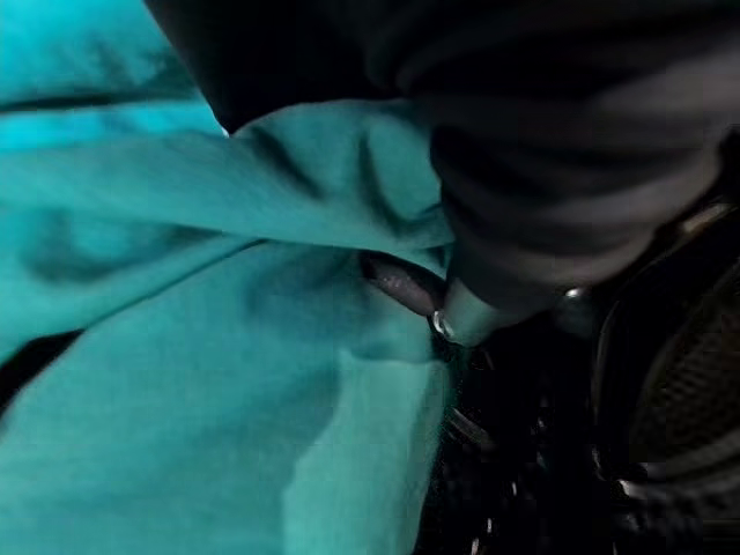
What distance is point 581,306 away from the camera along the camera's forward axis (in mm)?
89

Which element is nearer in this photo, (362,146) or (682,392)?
(362,146)

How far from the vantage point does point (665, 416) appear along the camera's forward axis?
87mm

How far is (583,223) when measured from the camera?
0.059 m

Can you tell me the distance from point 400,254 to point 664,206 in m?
0.048

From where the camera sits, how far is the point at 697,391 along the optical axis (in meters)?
0.091

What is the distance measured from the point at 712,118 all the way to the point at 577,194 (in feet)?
0.057

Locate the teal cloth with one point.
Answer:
(175, 382)

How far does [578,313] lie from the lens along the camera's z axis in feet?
0.287

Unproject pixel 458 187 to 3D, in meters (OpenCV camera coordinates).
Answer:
(0.015, -0.021, 0.069)

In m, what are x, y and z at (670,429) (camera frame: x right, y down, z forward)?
(0.071, 0.032, 0.088)

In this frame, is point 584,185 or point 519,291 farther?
point 519,291

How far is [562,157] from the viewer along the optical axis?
52 mm

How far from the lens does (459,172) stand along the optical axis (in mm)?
67

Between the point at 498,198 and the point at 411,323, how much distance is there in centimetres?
3.7

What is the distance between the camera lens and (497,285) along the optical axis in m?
0.081

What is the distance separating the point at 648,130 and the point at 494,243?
0.031 metres
